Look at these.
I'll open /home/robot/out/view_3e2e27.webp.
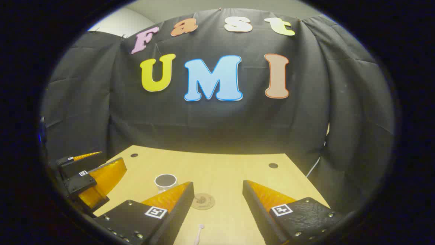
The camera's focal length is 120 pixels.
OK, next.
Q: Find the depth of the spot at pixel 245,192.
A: It's about 12.6 centimeters away.
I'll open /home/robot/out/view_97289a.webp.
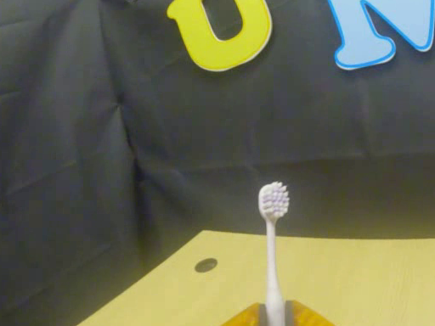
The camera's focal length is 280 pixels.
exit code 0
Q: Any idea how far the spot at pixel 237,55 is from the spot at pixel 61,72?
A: Somewhere around 62.2 centimeters.
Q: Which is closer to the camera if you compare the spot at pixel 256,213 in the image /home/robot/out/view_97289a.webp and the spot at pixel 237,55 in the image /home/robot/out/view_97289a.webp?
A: Pretty sure it's the spot at pixel 237,55 in the image /home/robot/out/view_97289a.webp.
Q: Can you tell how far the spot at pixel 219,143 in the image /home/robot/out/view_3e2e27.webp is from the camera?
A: It's roughly 71.5 centimeters from the lens.
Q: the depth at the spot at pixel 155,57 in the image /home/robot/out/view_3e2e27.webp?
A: Estimated at 69.0 centimeters.
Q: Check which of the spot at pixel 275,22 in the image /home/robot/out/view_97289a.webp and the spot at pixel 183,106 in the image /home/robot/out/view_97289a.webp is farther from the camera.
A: Looks like the spot at pixel 183,106 in the image /home/robot/out/view_97289a.webp.
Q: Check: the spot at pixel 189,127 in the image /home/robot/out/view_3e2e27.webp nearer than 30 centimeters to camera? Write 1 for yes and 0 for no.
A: 0
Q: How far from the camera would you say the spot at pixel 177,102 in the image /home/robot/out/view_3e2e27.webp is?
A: It's about 71.1 centimeters away.
